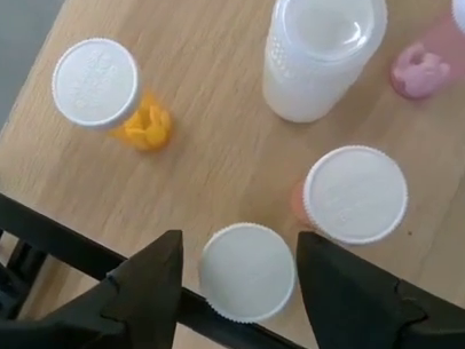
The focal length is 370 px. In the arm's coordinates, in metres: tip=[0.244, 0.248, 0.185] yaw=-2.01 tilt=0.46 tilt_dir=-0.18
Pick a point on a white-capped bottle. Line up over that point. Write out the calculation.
White-capped bottle: at (244, 270)
Going straight down, the gripper lands at: (247, 249)
Offset right in the picture ≈ 0.000 m
Offset up in the picture ≈ -0.004 m
Picture right, in the arm's axes = (cos(yaw), sin(yaw)) = (cos(-2.01), sin(-2.01)) = (-0.425, -0.905)
Picture up, in the arm's axes = (-sin(yaw), cos(yaw)) = (0.905, -0.425)
Move = offset right × picture right + offset up × picture up = 0.000 × (-0.425, -0.905) + (-0.004) × (0.905, -0.425) = (-0.004, 0.002) m
Goal = tip + move = (0.244, 0.248) + (-0.004, 0.002) = (0.240, 0.250) m
Distance to move = √((-0.004)² + 0.002²) = 0.004 m
Lined up already (within 0.02 m)? 0.004 < 0.02, so yes
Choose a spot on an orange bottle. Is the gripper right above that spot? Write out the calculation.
Orange bottle: at (107, 88)
Going straight down, the gripper lands at: (247, 249)
Offset right in the picture ≈ -0.041 m
Offset up in the picture ≈ 0.047 m
Picture right, in the arm's axes = (cos(yaw), sin(yaw)) = (cos(-2.01), sin(-2.01)) = (-0.425, -0.905)
Picture up, in the arm's axes = (-sin(yaw), cos(yaw)) = (0.905, -0.425)
Move = offset right × picture right + offset up × picture up = -0.041 × (-0.425, -0.905) + 0.047 × (0.905, -0.425) = (0.060, 0.017) m
Goal = tip + move = (0.244, 0.248) + (0.060, 0.017) = (0.304, 0.265) m
Distance to move = √(0.060² + 0.017²) = 0.062 m
Lined up (within 0.02 m)? 0.062 ≥ 0.02, so no
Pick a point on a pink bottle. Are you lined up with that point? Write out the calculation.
Pink bottle: at (449, 52)
Going straight down, the gripper lands at: (247, 249)
Offset right in the picture ≈ 0.067 m
Offset up in the picture ≈ 0.065 m
Picture right, in the arm's axes = (cos(yaw), sin(yaw)) = (cos(-2.01), sin(-2.01)) = (-0.425, -0.905)
Picture up, in the arm's axes = (-sin(yaw), cos(yaw)) = (0.905, -0.425)
Move = offset right × picture right + offset up × picture up = 0.067 × (-0.425, -0.905) + 0.065 × (0.905, -0.425) = (0.030, -0.088) m
Goal = tip + move = (0.244, 0.248) + (0.030, -0.088) = (0.274, 0.160) m
Distance to move = √(0.030² + (-0.088)²) = 0.093 m
Lined up (within 0.02 m)? 0.093 ≥ 0.02, so no
